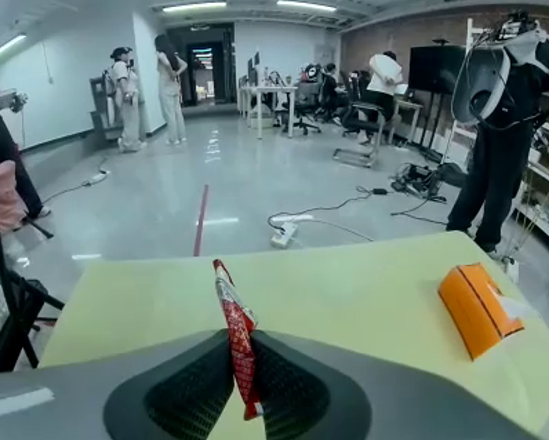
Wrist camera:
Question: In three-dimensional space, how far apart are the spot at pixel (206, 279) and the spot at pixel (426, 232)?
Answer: About 1.45 meters

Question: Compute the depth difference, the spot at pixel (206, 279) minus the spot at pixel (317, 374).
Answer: About 0.28 meters

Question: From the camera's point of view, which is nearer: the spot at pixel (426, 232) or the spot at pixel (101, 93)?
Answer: The spot at pixel (426, 232)

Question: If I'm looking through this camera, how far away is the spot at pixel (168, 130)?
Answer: About 2.71 meters

